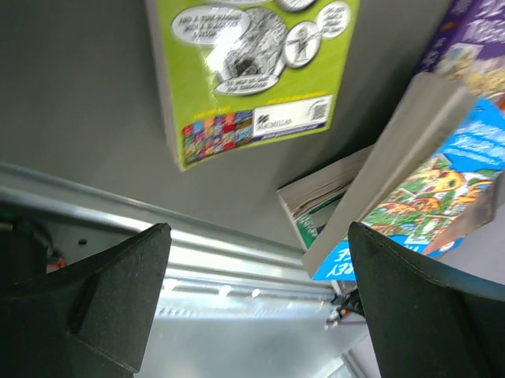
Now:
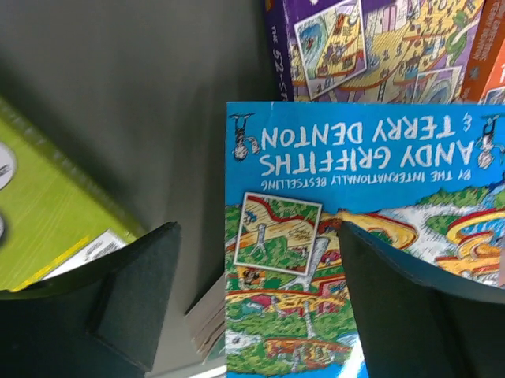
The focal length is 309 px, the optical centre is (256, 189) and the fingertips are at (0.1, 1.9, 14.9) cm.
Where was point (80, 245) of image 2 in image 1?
[317, 94]
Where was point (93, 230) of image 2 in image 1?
[329, 89]
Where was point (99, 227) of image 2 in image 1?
[331, 89]
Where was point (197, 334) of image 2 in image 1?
[293, 200]
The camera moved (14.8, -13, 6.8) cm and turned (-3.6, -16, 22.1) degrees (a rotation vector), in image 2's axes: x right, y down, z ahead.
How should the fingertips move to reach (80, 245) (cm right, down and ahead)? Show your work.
Same point in image 1: (317, 94)
Lens distortion: small
With the camera's turn undone = (317, 94) rotated by (3.6, 16, -22.1) degrees = (364, 28)
Shift in x = 364 - 80 = 284 px
Pixels from centre = 364 - 256 = 108 px
Depth = (focal length · move right - pixels from centre · move ahead) / shift = (309 · 14.8 - 108 · 6.8) / 284 = (4573.2 - 734.4) / 284 = 3838.8 / 284 = 13.5 cm
Right of the camera = (x - centre x) · depth / focal length = (80 - 256) · 13.5 / 309 = -7.7 cm
Down from the camera = (y - centre y) · depth / focal length = (245 - 189) · 13.5 / 309 = 2.4 cm
Offset = (right, down, depth) - fingertips = (-7.7, 2.4, 13.5) - (0.1, 1.9, 14.9) = (-7.8, 0.5, -1.4) cm
Between the fingers? no
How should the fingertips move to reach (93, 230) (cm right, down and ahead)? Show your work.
Same point in image 1: (329, 89)
Lens distortion: small
With the camera's turn undone = (329, 89) rotated by (3.6, 16, -22.1) degrees = (375, 16)
Shift in x = 375 - 93 = 282 px
Pixels from centre = 375 - 256 = 119 px
Depth = (focal length · move right - pixels from centre · move ahead) / shift = (309 · 14.8 - 119 · 6.8) / 282 = (4573.2 - 809.2) / 282 = 3764 / 282 = 13.3 cm
Right of the camera = (x - centre x) · depth / focal length = (93 - 256) · 13.3 / 309 = -7.0 cm
Down from the camera = (y - centre y) · depth / focal length = (230 - 189) · 13.3 / 309 = 1.8 cm
Offset = (right, down, depth) - fingertips = (-7.0, 1.8, 13.3) - (0.1, 1.9, 14.9) = (-7.1, -0.1, -1.6) cm
Between the fingers? no
